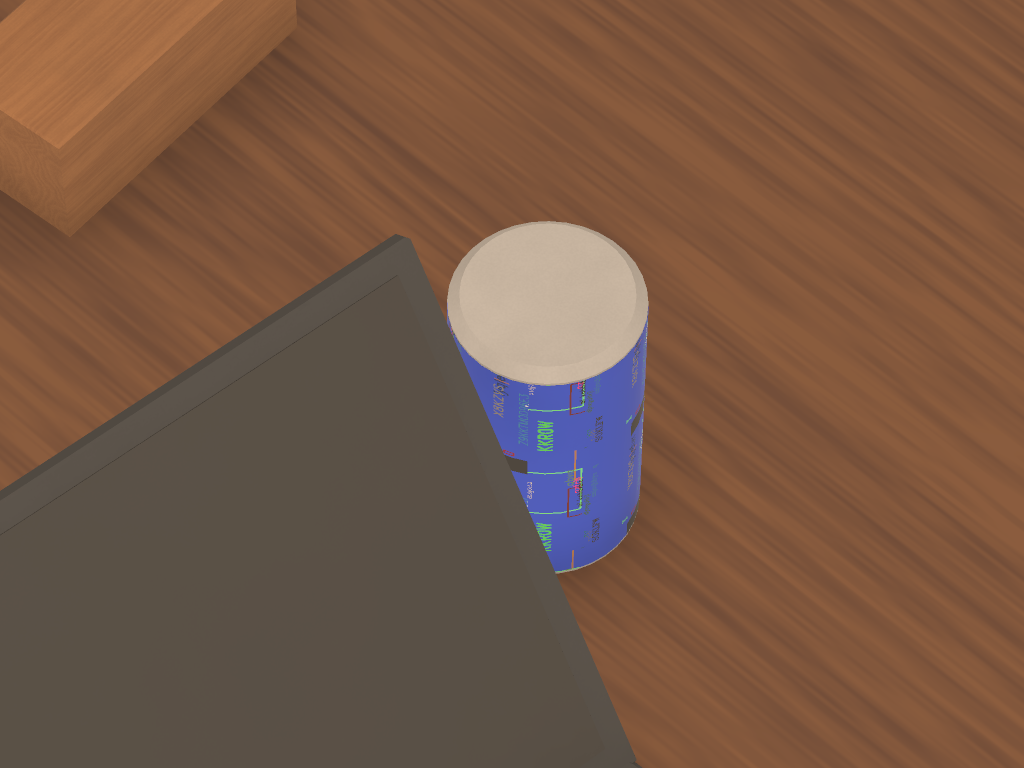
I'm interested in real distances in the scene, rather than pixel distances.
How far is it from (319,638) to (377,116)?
1.002 feet

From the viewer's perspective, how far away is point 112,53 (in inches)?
64.88

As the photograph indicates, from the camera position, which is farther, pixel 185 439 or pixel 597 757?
pixel 597 757

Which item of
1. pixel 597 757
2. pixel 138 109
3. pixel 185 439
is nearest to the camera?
pixel 185 439

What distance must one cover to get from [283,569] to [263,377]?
0.207ft

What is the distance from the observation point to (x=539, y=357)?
1.49 meters

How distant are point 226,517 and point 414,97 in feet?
1.05

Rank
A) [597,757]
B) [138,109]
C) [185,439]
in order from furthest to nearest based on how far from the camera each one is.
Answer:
[138,109] → [597,757] → [185,439]

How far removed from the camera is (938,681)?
61.45 inches

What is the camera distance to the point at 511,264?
151.0 cm

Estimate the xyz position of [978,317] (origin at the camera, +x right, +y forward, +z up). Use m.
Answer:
(0.167, 1.649, 0.024)

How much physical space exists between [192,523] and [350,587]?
0.06 m

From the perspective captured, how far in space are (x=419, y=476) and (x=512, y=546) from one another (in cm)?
4.5

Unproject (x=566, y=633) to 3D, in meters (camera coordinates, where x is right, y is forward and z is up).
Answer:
(0.018, 1.505, -0.082)

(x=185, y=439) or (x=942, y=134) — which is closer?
(x=185, y=439)

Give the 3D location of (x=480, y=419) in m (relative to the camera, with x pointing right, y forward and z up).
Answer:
(-0.010, 1.470, -0.011)

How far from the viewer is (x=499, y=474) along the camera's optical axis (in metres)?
1.48

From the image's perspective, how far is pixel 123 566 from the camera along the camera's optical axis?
1.41 m

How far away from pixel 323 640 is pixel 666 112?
12.93 inches

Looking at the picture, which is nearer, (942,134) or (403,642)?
(403,642)

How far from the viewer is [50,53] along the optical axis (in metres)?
1.65

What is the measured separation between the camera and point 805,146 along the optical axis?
5.554ft

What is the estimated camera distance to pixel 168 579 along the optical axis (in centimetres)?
142.0
